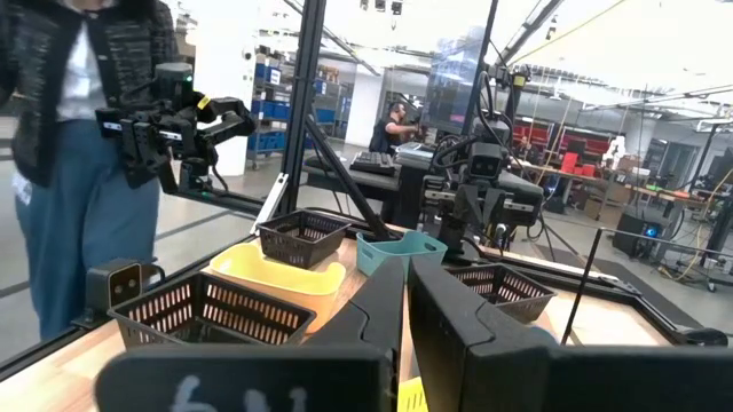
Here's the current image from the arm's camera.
<question>Which way should the yellow basket near (235,267) be pushed to move it toward the nearest side edge of the photo, left or right?</question>
<answer>left</answer>
<question>To centre the black basket near (202,309) in the photo, should the camera be panned left or right?</question>
<answer>left</answer>
<question>On a centred gripper, which side is a bumper pad against the yellow basket near (235,267) least needed, left or right?</question>
<answer>right</answer>
